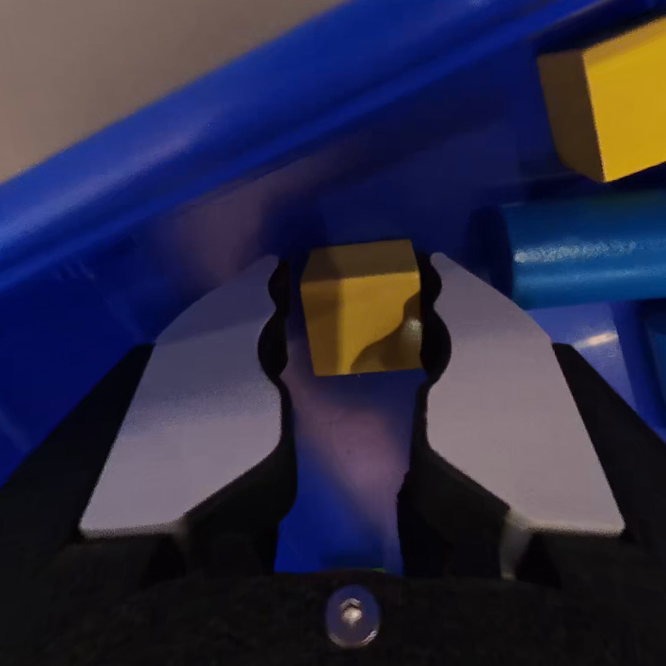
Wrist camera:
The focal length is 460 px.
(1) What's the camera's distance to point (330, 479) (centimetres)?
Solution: approx. 19.0 cm
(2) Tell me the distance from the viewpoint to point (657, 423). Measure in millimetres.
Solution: approx. 165 mm
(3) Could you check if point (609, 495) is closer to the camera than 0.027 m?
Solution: no
